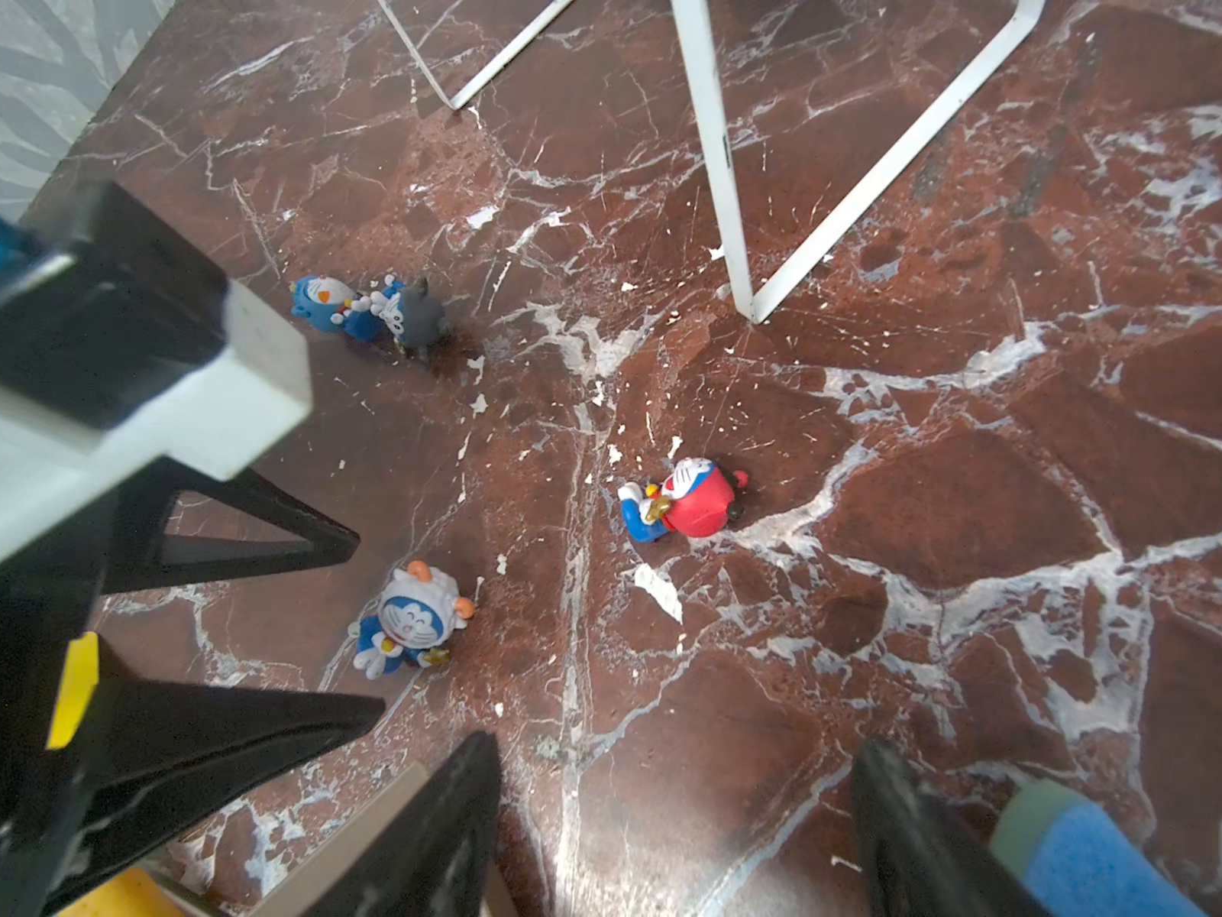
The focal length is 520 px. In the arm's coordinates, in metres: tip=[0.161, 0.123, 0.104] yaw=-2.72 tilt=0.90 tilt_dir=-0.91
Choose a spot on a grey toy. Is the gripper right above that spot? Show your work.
Grey toy: at (414, 313)
Spot straight below the gripper: (743, 725)
Gap right in the picture ~ -0.154 m
Gap up in the picture ~ 0.179 m
Picture right, in the arm's axes = (cos(yaw), sin(yaw)) = (cos(-2.72), sin(-2.72)) = (-0.912, -0.409)
Picture up, in the arm's axes = (-sin(yaw), cos(yaw)) = (0.409, -0.912)
Move = gap right * picture right + gap up * picture up = -0.154 * (-0.912, -0.409) + 0.179 * (0.409, -0.912) = (0.214, -0.100) m
Target = tip + move = (0.161, 0.123) + (0.214, -0.100) = (0.375, 0.023) m
Length of the move = sqrt(0.214**2 + (-0.100)**2) = 0.236 m
Lined up (within 0.02 m)? 0.236 >= 0.02, so no
